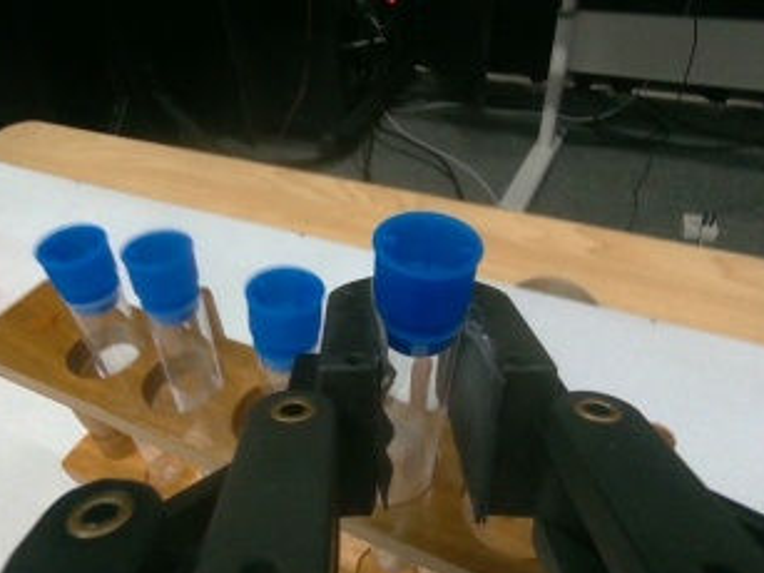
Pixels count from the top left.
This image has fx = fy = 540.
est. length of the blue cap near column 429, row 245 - 19 mm
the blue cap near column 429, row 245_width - 12 mm
